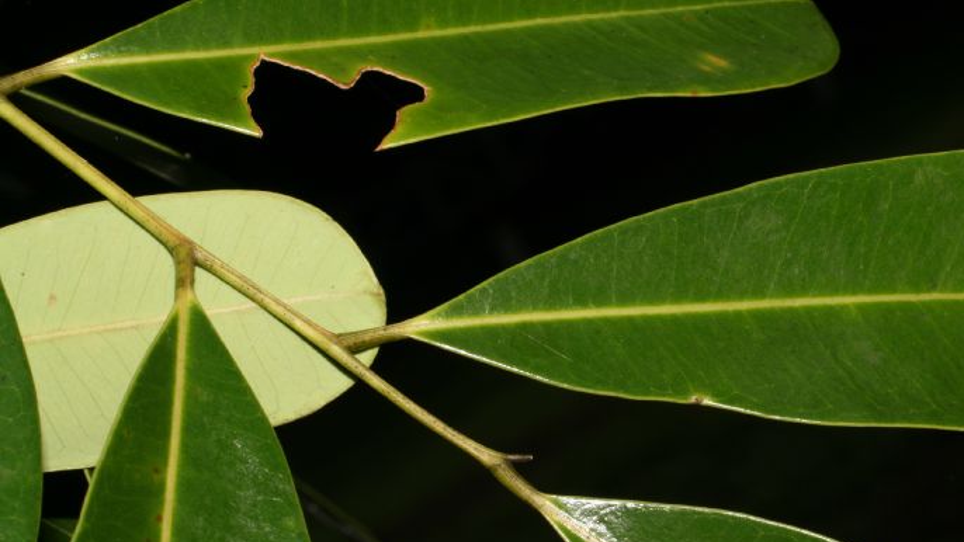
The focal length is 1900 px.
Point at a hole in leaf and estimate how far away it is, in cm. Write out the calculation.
Position in the image: (326, 108)
Endpoints: (250, 107), (420, 101)
Size in the image = √((420 − 250)² + (107 − 101)²) = 170 px
True size ≈ 1.8 cm
Distance = focal length × true size ÷ size in the image = 1900 × 1.8 ÷ 170 = 20.1 cm
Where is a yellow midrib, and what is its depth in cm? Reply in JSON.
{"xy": [796, 301], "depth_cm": 16.4}
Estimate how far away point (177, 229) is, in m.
0.166
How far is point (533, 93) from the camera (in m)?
0.167
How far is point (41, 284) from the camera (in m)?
0.167
